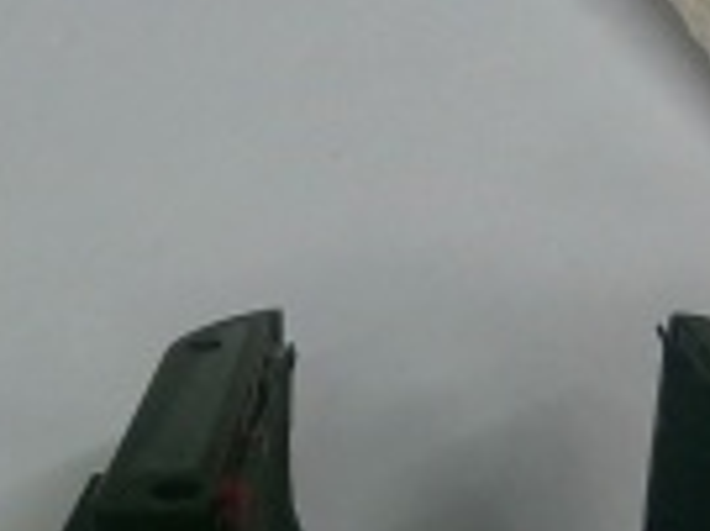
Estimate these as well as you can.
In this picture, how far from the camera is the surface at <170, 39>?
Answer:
0.164 metres
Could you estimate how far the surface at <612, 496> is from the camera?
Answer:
0.124 metres
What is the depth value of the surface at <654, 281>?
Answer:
0.140 metres
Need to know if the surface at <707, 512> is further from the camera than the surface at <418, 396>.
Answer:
No
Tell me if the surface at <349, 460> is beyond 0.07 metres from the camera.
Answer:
Yes
